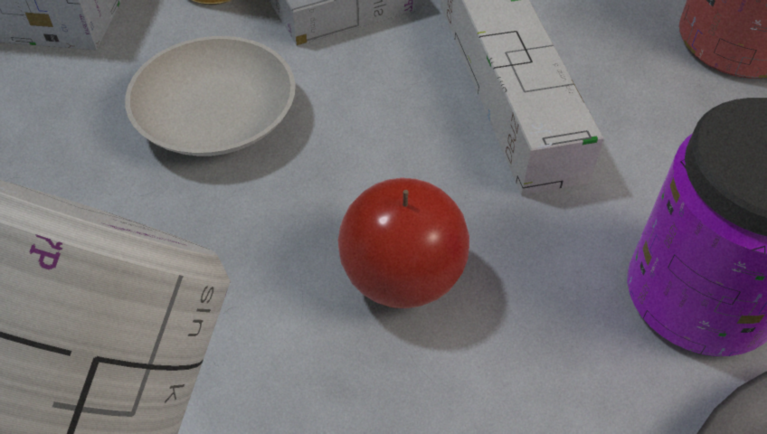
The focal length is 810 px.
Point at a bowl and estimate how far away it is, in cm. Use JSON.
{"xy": [210, 95], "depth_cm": 53.5}
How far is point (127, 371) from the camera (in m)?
0.196
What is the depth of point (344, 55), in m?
0.566
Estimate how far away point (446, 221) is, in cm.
40.3
